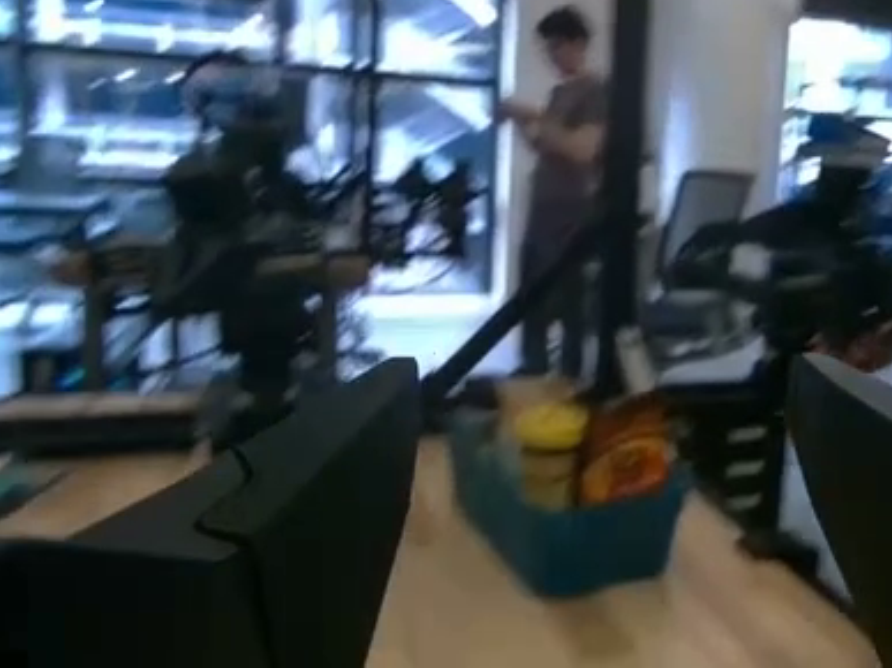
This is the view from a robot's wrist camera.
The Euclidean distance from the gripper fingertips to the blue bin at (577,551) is 40.8 centimeters.
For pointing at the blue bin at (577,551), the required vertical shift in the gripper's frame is down.
